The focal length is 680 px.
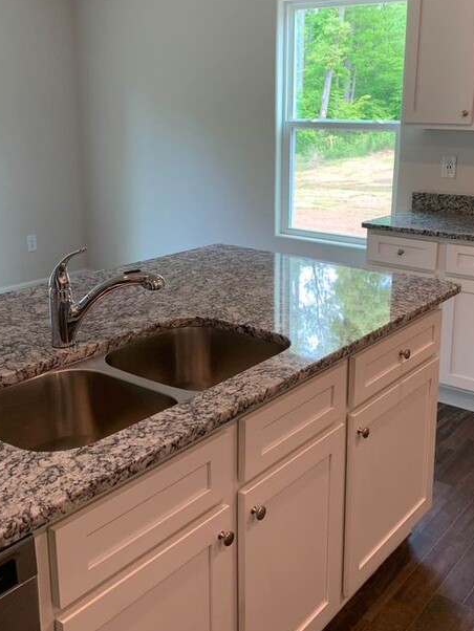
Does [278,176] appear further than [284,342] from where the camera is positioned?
Yes

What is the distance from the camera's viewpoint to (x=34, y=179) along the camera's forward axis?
5.38 m

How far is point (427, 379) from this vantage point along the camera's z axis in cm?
219

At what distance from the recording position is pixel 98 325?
183cm

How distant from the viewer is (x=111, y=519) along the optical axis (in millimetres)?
1166

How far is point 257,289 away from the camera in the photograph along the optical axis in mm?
2172

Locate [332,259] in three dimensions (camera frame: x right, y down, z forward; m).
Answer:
(0.63, -0.37, 4.39)

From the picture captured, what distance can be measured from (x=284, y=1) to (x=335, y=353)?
334 centimetres

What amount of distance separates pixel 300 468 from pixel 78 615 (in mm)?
656

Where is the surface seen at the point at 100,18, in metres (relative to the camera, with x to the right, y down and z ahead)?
(-1.06, -2.31, 5.24)

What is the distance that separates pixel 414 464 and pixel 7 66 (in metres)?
4.31

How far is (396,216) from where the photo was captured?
3.71m

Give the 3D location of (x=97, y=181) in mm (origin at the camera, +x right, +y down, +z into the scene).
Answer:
(-1157, -1110, 5663)

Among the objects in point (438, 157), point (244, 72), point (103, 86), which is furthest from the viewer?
point (103, 86)

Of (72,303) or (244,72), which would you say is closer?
(72,303)

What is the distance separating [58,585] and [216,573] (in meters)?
0.43

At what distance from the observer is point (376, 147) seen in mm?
4063

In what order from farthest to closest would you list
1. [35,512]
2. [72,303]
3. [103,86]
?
[103,86], [72,303], [35,512]

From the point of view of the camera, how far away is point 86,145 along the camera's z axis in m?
5.65

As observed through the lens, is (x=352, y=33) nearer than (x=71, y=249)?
Yes

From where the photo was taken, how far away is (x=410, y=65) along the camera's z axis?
3421 mm

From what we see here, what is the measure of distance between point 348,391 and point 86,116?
449 centimetres

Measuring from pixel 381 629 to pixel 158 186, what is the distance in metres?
3.85
